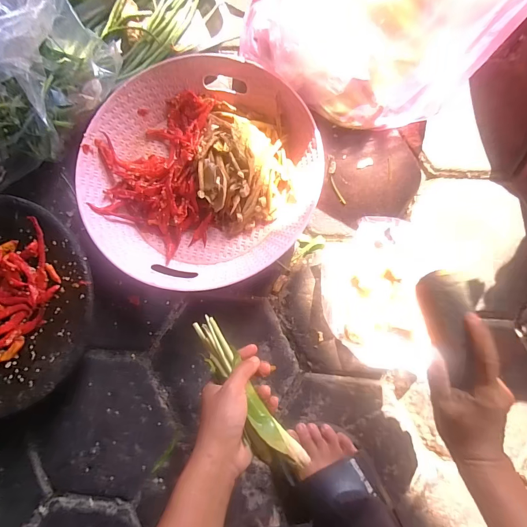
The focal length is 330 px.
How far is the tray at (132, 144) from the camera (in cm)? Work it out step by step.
Edge pixels: (74, 173), (324, 173)
Physical size ~ 36.9 cm
Size in the image = 324 - 74 = 250 px
Depth = focal length * physical size / size in the image = 330 * 36.9 / 250 = 48.7 cm
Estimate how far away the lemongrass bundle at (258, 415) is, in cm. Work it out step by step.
Edge pixels: (196, 322), (299, 472)
Physical size ~ 19.9 cm
Size in the image = sqrt((299 - 196)**2 + (472 - 322)**2) = 182 px
Depth = focal length * physical size / size in the image = 330 * 19.9 / 182 = 36.1 cm
